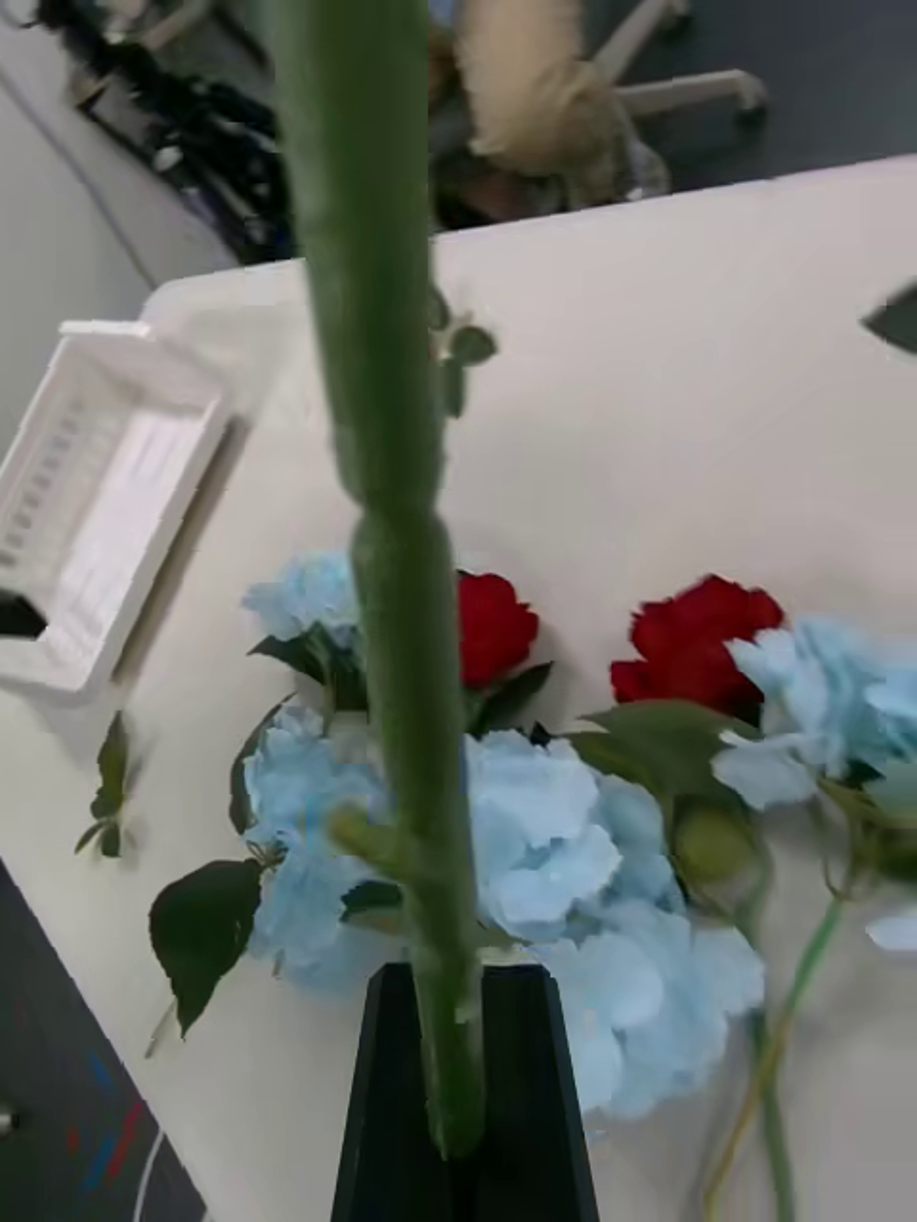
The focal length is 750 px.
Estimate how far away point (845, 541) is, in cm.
35.7
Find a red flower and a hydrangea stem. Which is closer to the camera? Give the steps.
Red flower: pixel (495, 631), depth ≈ 41.3 cm
Hydrangea stem: pixel (816, 948), depth ≈ 29.9 cm
Depths: 29.9 < 41.3
Closer to the camera: hydrangea stem
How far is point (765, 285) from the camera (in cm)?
42.7
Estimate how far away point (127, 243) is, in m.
2.269
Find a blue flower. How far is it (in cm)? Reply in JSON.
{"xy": [323, 587], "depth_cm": 46.0}
